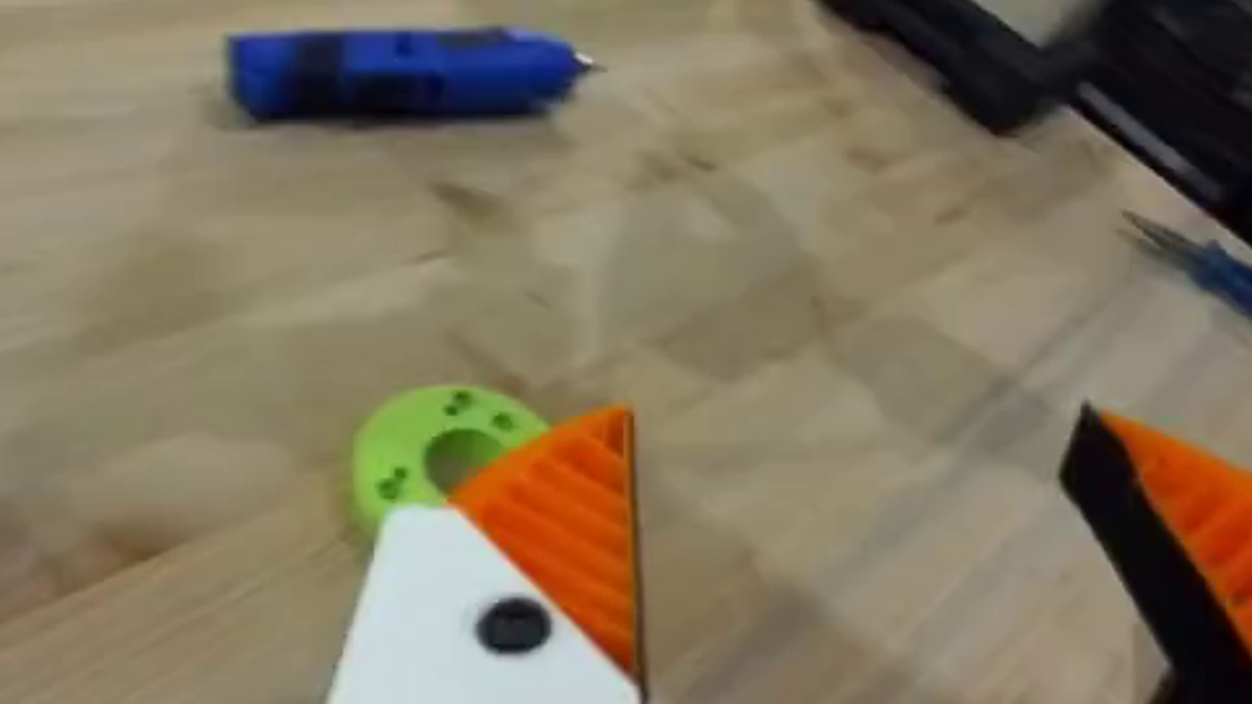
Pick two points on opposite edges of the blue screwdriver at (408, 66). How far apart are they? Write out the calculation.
True size ≈ 4.5 cm
Edges: (408, 29), (410, 115)
Apparent size = √((410 − 408)² + (115 − 29)²) = 86 px
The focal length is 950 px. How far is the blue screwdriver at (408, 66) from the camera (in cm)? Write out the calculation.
Depth = focal length × true size ÷ apparent size = 950 × 4.5 ÷ 86 = 49.7 cm
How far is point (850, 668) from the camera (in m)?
0.410
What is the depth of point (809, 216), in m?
0.631
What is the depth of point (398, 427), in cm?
38.0
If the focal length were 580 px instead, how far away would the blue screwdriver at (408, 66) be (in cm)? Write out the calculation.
Depth = focal length × true size ÷ apparent size = 580 × 4.5 ÷ 86 = 30.3 cm
